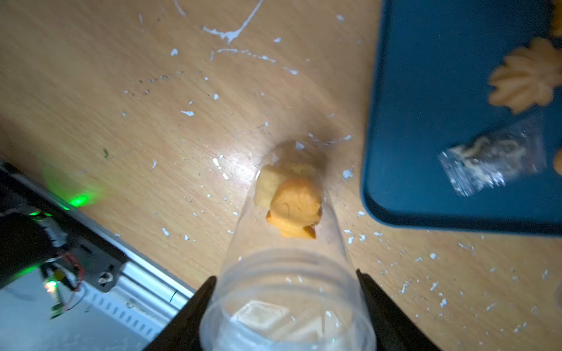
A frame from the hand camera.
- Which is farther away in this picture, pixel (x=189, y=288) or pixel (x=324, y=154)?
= pixel (x=189, y=288)
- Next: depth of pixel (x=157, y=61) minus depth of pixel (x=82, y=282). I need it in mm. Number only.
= -91
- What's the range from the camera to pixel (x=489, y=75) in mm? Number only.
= 137
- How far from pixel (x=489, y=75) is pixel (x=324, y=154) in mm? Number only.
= 124
